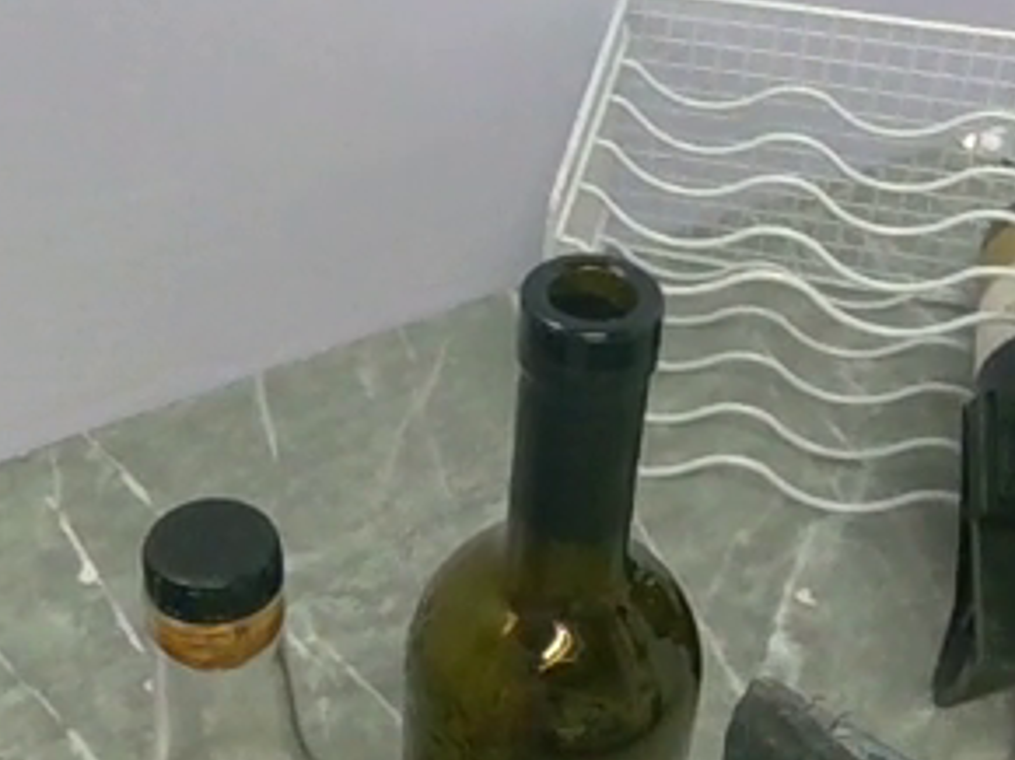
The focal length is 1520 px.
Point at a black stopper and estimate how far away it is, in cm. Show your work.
Position in the image: (215, 541)
Edges: (141, 560), (281, 560)
Size in the image = 281 − 141 = 140 px
Real size ≈ 2.8 cm
Distance = focal length × real size / size in the image = 1520 × 2.8 / 140 = 30.4 cm
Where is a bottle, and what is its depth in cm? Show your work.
Position in the image: (554, 663)
Edges: (407, 684), (698, 684)
Size in the image = 698 − 407 = 291 px
Real size ≈ 7.0 cm
Distance = focal length × real size / size in the image = 1520 × 7.0 / 291 = 36.6 cm
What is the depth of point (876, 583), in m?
0.65
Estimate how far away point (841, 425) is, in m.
0.72
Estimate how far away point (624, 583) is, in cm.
35.4
